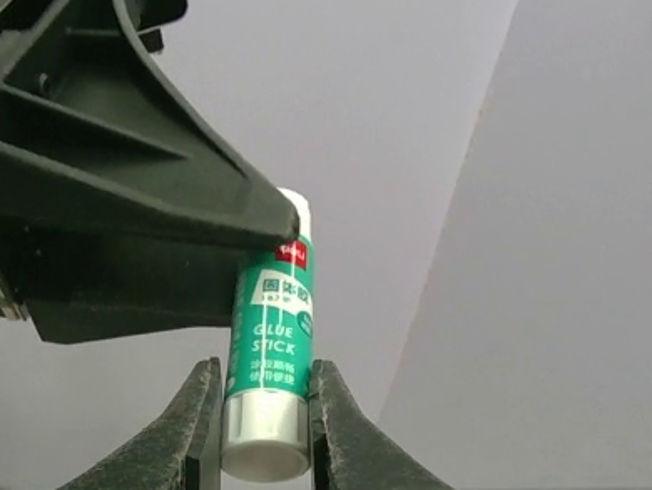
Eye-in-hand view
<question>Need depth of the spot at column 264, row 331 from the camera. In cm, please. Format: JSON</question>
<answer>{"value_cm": 14.1}</answer>
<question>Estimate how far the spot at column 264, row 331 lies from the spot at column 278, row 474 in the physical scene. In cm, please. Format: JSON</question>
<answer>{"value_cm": 3.0}</answer>
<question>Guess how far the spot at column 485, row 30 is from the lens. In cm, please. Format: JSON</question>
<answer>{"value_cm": 77.3}</answer>
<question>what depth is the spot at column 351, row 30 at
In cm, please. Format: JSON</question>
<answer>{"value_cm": 69.0}</answer>
